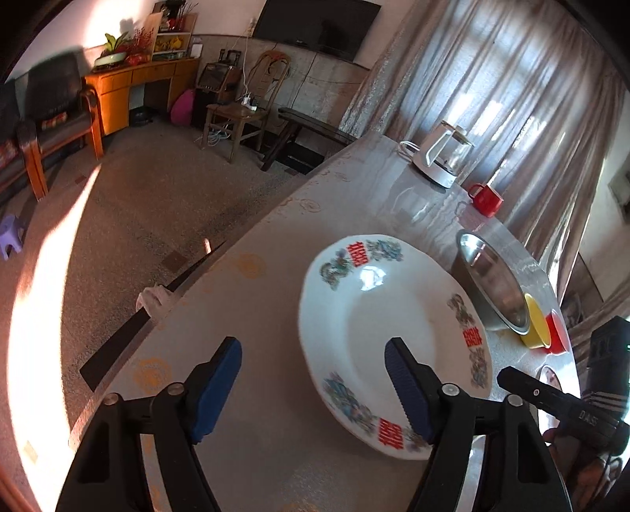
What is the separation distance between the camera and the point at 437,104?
4.104 ft

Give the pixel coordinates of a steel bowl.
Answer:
(491, 291)

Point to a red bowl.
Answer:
[556,333]

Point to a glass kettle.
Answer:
(440, 157)

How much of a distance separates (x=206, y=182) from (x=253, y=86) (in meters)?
1.066

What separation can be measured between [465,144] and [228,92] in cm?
211.9

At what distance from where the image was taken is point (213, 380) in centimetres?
7.7

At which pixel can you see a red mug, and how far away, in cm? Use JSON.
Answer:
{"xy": [486, 199], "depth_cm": 59.1}

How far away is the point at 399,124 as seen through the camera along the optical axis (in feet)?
4.891

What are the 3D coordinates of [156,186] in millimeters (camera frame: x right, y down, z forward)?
(-1024, -580, 1266)

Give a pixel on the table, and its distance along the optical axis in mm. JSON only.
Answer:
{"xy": [275, 284], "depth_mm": 199}

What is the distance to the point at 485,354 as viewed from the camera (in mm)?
183

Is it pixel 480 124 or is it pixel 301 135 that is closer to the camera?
pixel 480 124

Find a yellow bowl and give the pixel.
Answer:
(535, 327)

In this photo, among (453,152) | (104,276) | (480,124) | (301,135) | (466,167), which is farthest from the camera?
(301,135)

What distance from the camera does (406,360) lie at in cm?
8.9

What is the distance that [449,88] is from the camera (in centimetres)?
111.8

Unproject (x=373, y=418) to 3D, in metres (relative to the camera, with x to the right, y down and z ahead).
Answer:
(0.039, 0.094, 0.135)

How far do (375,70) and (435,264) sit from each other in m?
1.810

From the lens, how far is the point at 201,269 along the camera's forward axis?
182mm

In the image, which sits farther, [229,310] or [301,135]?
[301,135]

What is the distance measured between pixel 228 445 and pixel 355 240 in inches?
7.22

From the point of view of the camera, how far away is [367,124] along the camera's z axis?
1586 mm
